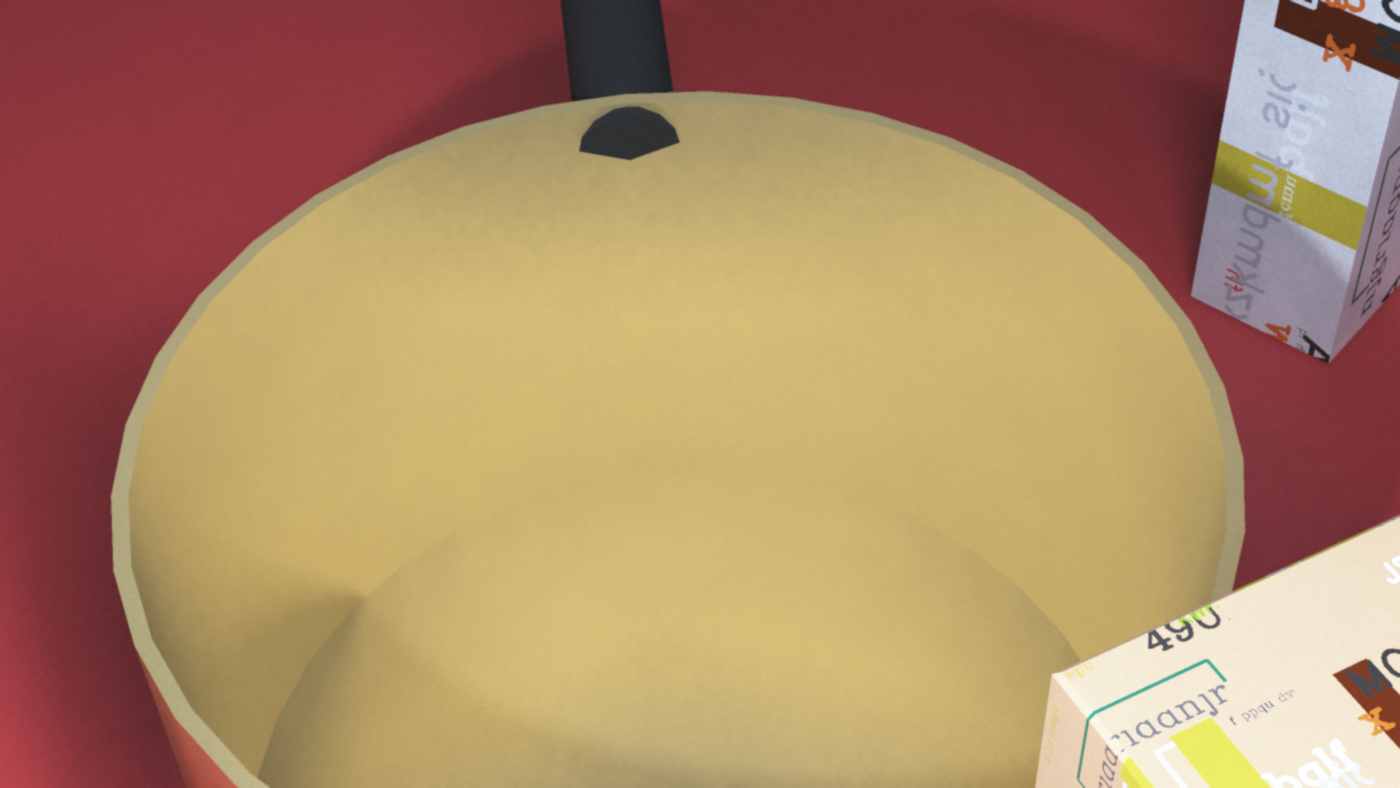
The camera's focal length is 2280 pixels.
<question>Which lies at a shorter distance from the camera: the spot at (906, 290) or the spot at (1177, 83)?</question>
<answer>spot at (906, 290)</answer>
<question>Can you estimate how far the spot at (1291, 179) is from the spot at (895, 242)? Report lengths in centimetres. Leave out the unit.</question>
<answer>12.1</answer>
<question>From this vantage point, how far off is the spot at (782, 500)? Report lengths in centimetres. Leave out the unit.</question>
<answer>54.5</answer>
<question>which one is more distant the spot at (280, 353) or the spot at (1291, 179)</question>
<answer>spot at (1291, 179)</answer>
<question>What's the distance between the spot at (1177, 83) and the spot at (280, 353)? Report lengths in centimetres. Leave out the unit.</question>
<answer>30.8</answer>
